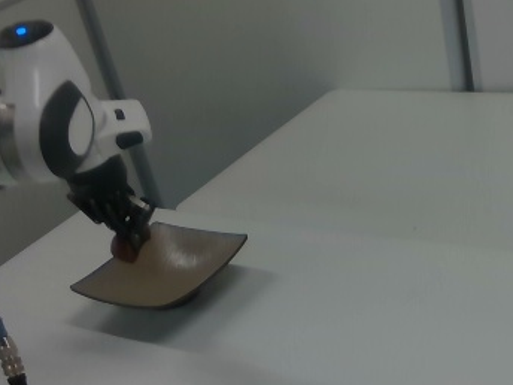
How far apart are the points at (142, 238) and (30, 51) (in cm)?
34.4
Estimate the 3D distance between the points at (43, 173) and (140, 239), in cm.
28.4
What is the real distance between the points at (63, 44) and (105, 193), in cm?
20.8
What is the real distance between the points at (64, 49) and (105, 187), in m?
0.194
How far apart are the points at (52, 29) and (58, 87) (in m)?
0.071
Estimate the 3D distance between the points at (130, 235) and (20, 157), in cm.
29.2
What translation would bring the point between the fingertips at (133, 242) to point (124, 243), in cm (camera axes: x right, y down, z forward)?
-1.1, 0.2, -0.7
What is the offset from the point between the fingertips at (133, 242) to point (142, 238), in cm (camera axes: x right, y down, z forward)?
1.8, -0.5, -1.9
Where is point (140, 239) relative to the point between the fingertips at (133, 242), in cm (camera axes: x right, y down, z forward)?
1.6, -0.3, -2.1
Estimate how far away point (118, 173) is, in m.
1.161
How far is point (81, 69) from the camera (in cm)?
105.3
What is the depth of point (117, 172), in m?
1.157
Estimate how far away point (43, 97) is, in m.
0.981
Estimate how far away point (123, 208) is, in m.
1.200
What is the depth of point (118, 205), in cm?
119.8
